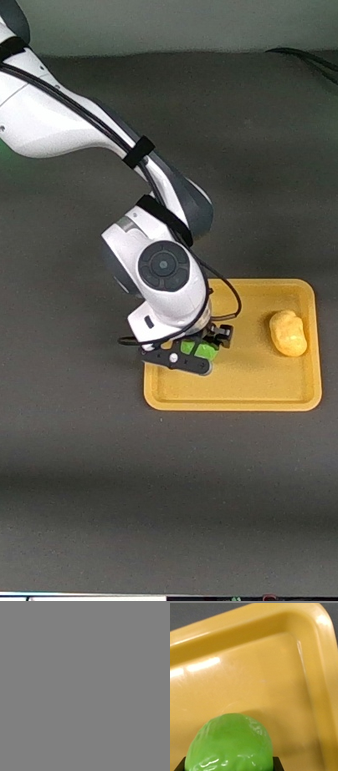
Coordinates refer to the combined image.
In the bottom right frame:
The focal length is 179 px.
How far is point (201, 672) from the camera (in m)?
0.19
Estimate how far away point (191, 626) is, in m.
0.15
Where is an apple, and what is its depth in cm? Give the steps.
Location: (229, 760)
Edge pixels: (184, 763), (273, 763)
Size in the image = 273 − 184 = 89 px
True size ≈ 6.5 cm
Depth = focal length × true size / size in the image = 179 × 6.5 / 89 = 13.1 cm
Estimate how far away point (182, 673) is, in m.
0.19
